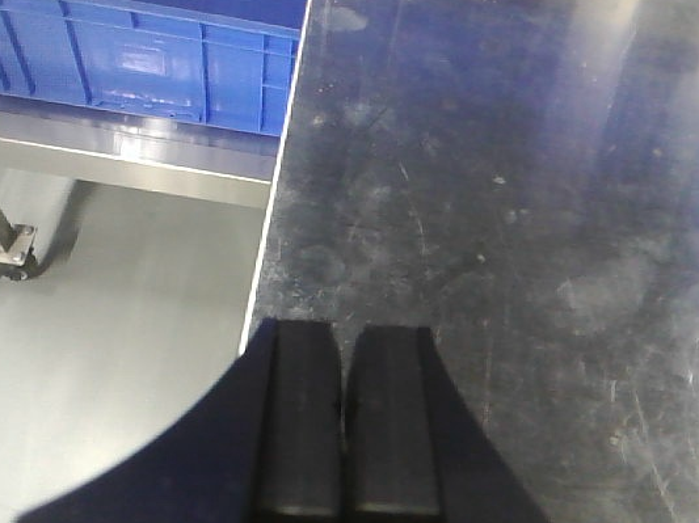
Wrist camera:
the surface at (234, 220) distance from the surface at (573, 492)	1.027 m.
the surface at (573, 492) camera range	0.215 m.
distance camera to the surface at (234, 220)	1.191 m.
